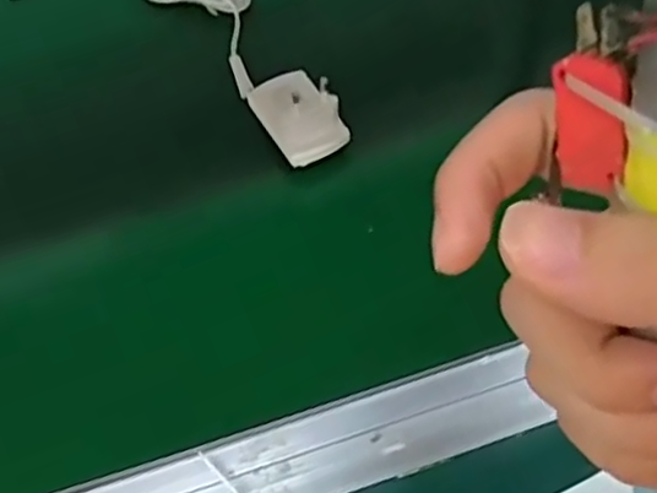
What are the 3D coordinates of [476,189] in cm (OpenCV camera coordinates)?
(3.3, -1.3, 18.0)

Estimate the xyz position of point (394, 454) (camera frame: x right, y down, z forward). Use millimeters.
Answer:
(31, 98, 377)

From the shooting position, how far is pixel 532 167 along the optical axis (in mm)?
185

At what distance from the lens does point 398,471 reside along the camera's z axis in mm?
373

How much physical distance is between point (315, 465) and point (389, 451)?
0.115 feet

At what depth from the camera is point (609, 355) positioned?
0.563 ft

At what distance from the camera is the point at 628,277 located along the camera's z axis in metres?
0.145

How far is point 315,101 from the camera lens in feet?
1.461

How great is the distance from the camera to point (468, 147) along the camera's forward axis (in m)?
0.182

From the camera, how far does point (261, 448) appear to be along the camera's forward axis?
0.377 m

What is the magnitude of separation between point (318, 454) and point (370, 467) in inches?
1.02

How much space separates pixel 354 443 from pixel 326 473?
2.0cm

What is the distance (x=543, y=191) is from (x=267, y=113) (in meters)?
0.298

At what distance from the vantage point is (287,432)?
38.1cm

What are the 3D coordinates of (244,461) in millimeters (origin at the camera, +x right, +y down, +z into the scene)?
(-39, 100, 375)

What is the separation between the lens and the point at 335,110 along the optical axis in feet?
1.498

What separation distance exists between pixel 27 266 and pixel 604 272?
0.431 metres
